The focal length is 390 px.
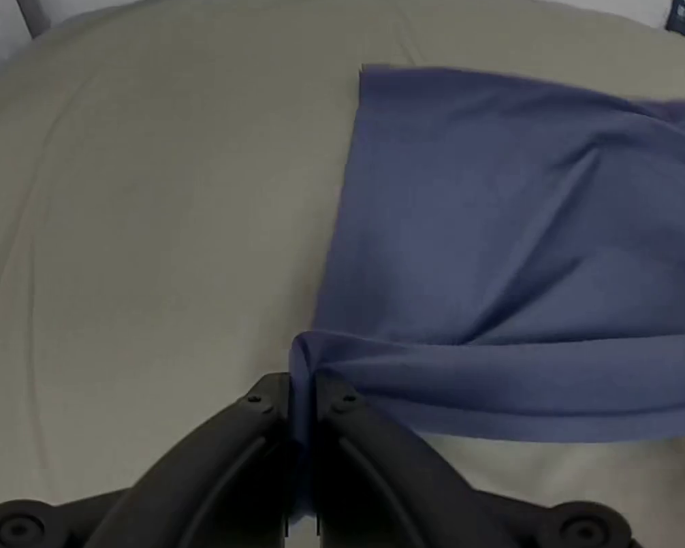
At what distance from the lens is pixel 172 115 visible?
33.6cm

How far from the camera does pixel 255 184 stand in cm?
27.9

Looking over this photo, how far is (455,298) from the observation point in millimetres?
224

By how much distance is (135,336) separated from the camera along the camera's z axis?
211 millimetres

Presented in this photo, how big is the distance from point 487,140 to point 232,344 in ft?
0.80

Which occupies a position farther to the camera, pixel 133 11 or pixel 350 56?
pixel 133 11

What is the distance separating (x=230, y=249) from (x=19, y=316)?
0.17m

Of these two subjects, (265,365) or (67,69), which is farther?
(67,69)

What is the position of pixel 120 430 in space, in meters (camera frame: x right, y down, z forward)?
(-0.117, 0.091, 0.180)

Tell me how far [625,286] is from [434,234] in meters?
0.14

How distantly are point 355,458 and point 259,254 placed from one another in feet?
0.60

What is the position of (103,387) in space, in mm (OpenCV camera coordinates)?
(-135, 72, 192)

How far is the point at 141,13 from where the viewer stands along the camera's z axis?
0.55 metres

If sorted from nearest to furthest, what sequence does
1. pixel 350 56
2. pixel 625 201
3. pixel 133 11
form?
pixel 625 201
pixel 350 56
pixel 133 11

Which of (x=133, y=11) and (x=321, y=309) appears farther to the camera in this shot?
(x=133, y=11)

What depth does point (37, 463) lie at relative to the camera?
0.530 ft

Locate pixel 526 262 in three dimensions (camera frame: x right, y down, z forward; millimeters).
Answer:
(118, -4, 233)

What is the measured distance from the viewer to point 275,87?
35.8 cm

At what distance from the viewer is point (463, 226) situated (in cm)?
24.8

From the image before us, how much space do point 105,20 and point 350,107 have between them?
0.62m

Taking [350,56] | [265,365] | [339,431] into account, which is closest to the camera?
[339,431]

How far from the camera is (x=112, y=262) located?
239mm

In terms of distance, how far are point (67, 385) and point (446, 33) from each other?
561 mm
